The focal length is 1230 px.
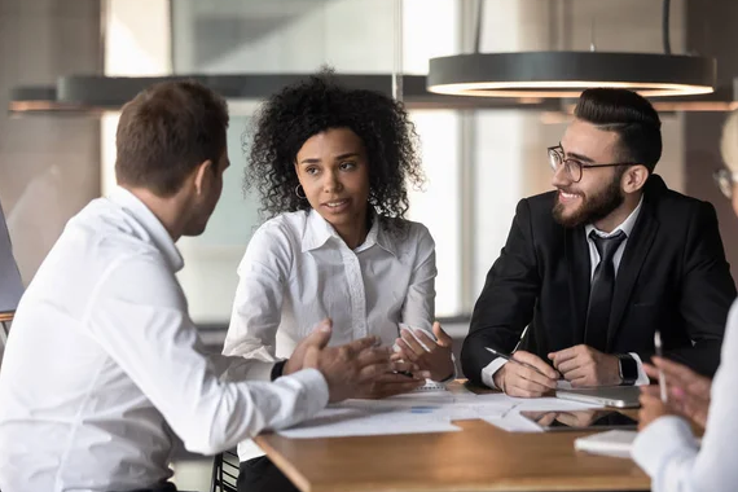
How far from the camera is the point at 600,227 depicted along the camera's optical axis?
344 cm

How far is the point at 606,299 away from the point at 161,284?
148cm

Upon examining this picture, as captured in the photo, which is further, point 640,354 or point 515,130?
point 515,130

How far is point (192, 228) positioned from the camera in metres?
2.53

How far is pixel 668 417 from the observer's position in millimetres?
2026

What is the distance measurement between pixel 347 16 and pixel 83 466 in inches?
143

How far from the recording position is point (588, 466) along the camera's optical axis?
208 centimetres

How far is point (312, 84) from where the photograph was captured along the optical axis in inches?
149

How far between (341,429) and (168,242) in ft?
1.64

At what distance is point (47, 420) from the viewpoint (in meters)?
2.34

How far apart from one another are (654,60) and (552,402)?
269 cm

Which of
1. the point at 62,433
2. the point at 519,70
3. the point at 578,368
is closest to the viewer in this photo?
the point at 62,433

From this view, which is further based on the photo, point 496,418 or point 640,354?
point 640,354

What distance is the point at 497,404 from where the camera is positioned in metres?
2.77

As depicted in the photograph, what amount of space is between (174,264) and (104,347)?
0.24m

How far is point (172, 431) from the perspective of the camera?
99.4 inches

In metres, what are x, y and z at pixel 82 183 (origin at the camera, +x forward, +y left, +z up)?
(5.52, 1.28, 0.28)

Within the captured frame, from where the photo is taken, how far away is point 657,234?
3.38 m

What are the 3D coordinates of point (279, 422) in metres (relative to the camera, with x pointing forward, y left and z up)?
(2.35, 0.17, -0.34)

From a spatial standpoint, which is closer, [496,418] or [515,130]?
[496,418]

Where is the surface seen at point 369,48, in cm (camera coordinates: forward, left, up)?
(562, 0, 90)

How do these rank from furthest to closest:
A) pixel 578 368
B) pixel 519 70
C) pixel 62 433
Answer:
pixel 519 70 → pixel 578 368 → pixel 62 433

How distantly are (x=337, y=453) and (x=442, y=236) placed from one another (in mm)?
3632
